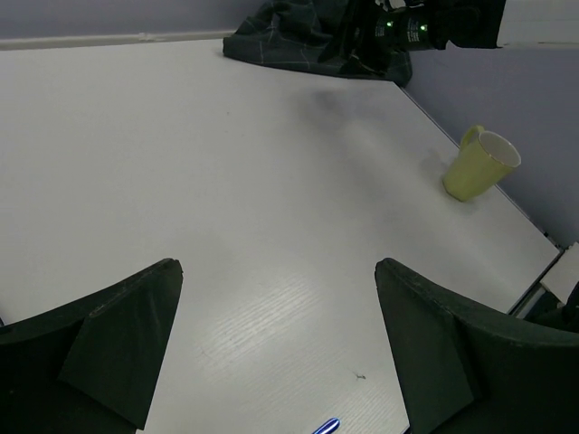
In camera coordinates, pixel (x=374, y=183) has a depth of 60 cm.
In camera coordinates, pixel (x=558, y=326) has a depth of 48 cm.
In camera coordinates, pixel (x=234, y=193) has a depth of 49 cm.
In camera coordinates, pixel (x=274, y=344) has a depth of 40 cm.
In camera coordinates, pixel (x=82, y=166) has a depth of 43 cm.
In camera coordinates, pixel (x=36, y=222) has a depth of 38 cm.
